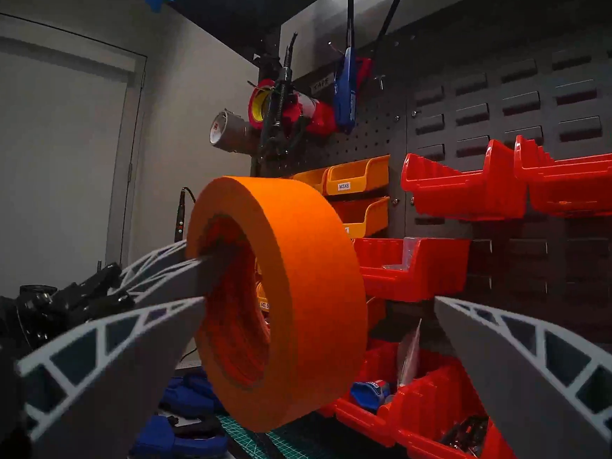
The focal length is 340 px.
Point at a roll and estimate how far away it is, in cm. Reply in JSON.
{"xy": [305, 303], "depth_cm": 12.2}
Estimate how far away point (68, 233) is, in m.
1.894
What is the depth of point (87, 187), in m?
1.976
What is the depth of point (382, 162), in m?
0.585
